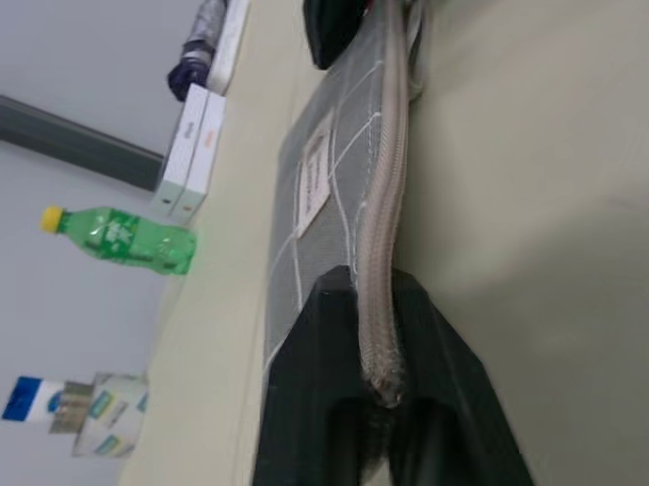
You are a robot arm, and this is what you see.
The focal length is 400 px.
### How much distance lies between the spot at column 346, row 91 and the spot at column 91, row 232, point to point, in cm? Roughly is fine.
It's about 36 centimeters.

### The spot at column 502, row 180 or the spot at column 640, row 264: which one is farther away from the camera?
The spot at column 502, row 180.

### The spot at column 528, row 47 — depth, in cm? Roughly is fine.
The camera is 12 centimeters from the spot at column 528, row 47.

### Estimate how far from the lens the spot at column 622, row 290 is. (in cm) Roughly is fine.
Approximately 8 centimeters.

### The spot at column 91, row 232 — depth, in cm? Roughly is fine.
Approximately 42 centimeters.

### What depth does the camera see the spot at column 346, row 91 at, in cm? Roughly is fine.
The camera is 16 centimeters from the spot at column 346, row 91.

### What is the Euclidean distance between the spot at column 622, row 290 and the spot at column 528, row 47, in cm? Roughly is fine.
Roughly 8 centimeters.

